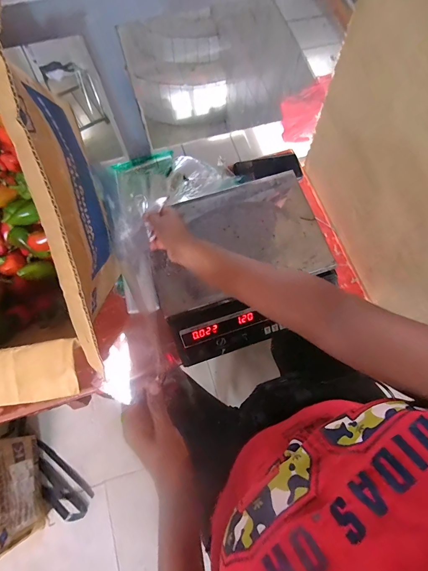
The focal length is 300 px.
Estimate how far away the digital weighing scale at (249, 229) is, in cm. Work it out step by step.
Edges: (156, 290), (321, 230)
Actual size ≈ 35.7 cm
Size in pixels = sqrt((321 - 156)^2 + (290 - 230)^2) = 176 px
Depth = focal length * actual size / size in pixels = 300 * 35.7 / 176 = 60.9 cm
